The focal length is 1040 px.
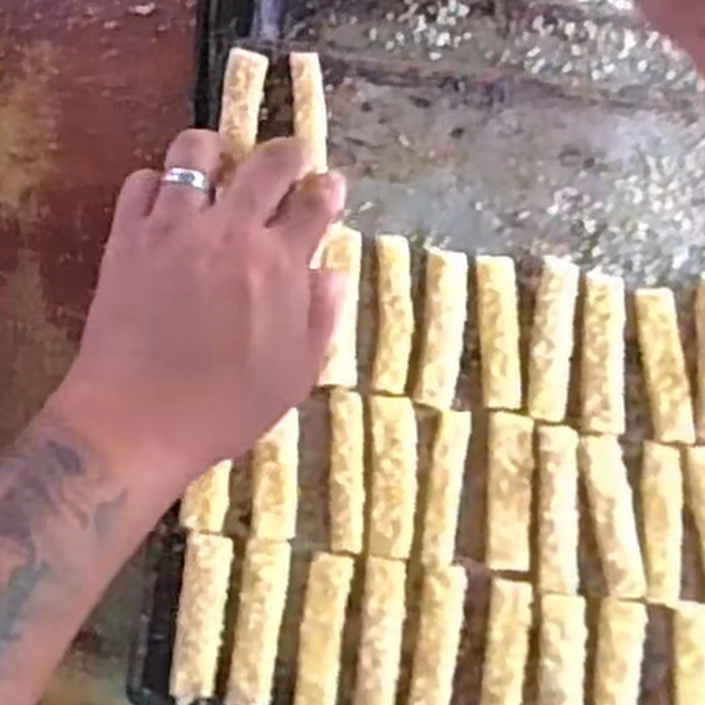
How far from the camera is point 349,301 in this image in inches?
20.38

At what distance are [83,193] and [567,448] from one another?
0.274 metres

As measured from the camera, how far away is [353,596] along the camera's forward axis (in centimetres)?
52.0

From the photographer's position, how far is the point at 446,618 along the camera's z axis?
0.525m

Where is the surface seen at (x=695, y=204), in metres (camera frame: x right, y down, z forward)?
(0.168, -0.076, 0.549)

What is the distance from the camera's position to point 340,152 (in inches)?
20.48

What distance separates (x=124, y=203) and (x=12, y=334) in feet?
0.443

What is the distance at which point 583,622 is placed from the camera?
0.534 metres

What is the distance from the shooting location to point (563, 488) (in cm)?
53.7

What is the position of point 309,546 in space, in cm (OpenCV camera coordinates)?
(-2.3, 8.9, 52.0)

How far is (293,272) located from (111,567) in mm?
135

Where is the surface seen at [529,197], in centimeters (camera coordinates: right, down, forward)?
(8.7, -7.9, 53.7)

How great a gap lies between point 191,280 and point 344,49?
171 millimetres

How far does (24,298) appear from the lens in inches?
21.06

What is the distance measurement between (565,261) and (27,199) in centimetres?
27.9

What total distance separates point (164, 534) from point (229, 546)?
3.1 cm

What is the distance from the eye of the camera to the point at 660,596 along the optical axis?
1.782 feet

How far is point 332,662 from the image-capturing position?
516mm
